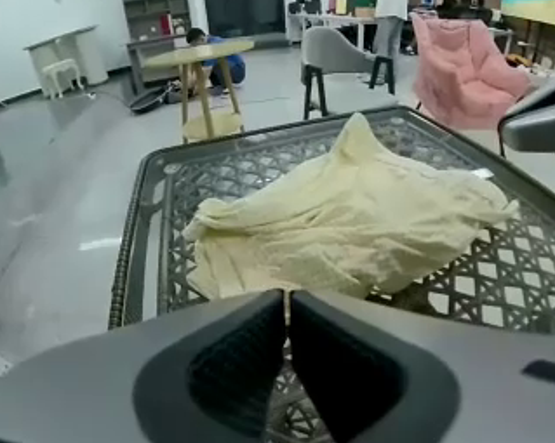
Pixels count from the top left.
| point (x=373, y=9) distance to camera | 227.8 centimeters |
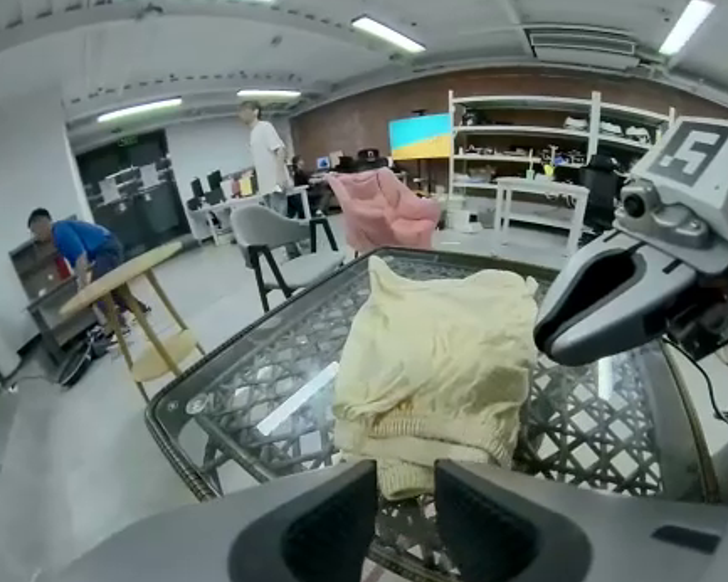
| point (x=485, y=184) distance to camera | 344.4 centimeters |
